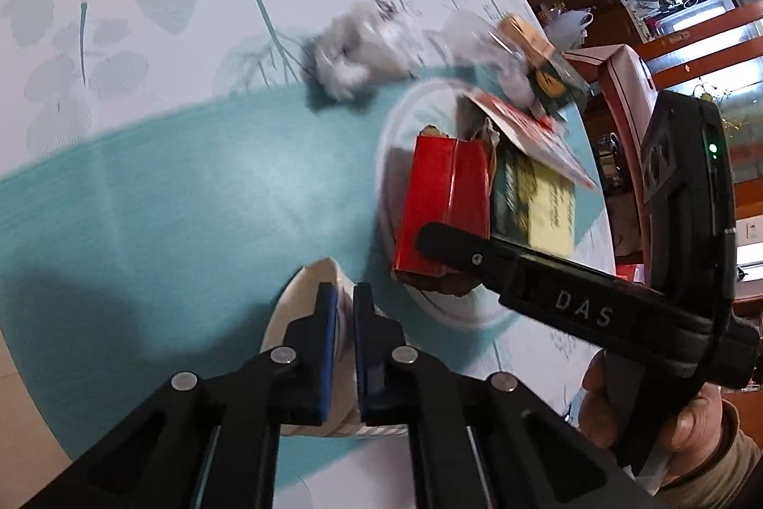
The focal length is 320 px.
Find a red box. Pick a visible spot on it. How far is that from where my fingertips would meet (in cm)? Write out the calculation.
Where the fingertips would meet: pixel (345, 293), depth ≈ 13.1 cm
Red box: pixel (448, 188), depth ≈ 16.8 cm
Ahead = object depth − fingertip depth = 16.8 − 13.1 = 3.7 cm
Right of the fingertips ≈ 5.6 cm
Down from the fingertips ≈ -4.6 cm
Straight-line distance = √(ahead² + right² + down²) = √(3.7² + 5.6² + (-4.6)²) = 8.1 cm
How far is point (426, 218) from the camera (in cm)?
16.7
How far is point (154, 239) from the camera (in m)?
0.13
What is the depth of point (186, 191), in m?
0.14
